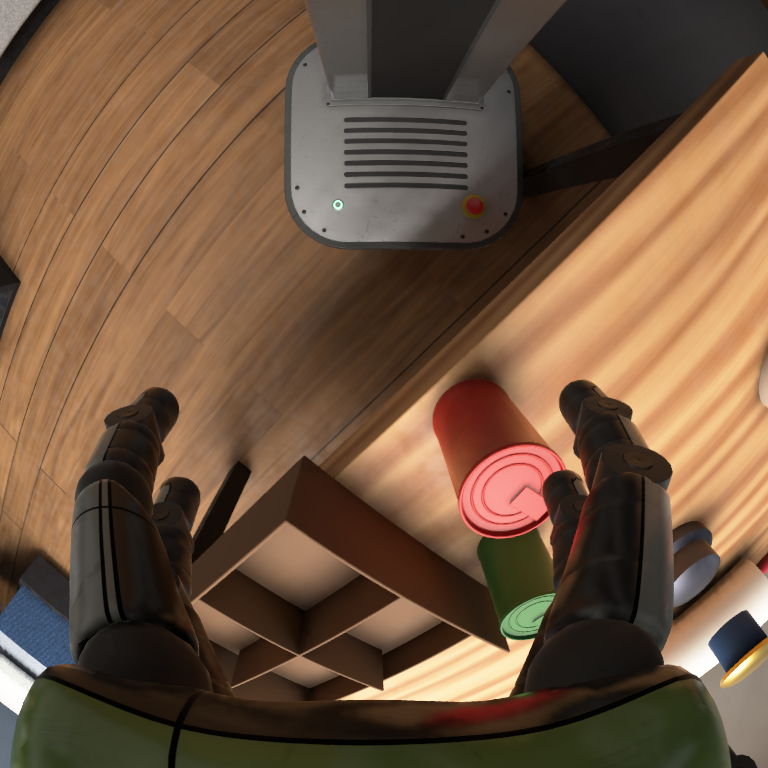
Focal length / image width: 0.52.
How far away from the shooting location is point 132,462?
7.9 cm

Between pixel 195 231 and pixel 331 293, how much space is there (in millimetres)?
405

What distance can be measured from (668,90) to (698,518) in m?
0.84

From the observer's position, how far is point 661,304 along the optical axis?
26.3 cm

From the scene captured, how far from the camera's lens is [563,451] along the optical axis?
0.997ft

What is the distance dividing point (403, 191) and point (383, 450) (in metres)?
0.55

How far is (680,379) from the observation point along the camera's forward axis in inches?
11.26

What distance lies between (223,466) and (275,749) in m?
1.24

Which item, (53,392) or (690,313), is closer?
(690,313)

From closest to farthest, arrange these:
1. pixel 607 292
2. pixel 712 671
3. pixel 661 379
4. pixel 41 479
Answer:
1. pixel 607 292
2. pixel 661 379
3. pixel 41 479
4. pixel 712 671

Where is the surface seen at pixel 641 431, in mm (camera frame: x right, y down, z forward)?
(230, 42, 302)

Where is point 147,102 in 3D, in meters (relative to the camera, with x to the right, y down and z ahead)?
(-0.654, -0.778, 0.763)

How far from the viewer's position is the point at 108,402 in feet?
3.47

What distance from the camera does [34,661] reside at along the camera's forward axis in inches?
35.93

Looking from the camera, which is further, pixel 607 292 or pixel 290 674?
pixel 290 674

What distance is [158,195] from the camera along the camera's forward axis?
863 millimetres

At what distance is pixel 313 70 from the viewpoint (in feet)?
1.90

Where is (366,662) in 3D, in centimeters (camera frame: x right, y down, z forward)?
(-1.9, 29.8, 35.2)

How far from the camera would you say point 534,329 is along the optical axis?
0.880ft

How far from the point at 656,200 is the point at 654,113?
0.75 meters

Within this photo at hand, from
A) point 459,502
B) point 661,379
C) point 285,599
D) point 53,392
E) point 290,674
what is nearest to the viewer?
point 459,502

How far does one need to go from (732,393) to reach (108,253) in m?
1.35

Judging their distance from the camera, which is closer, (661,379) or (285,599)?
(661,379)
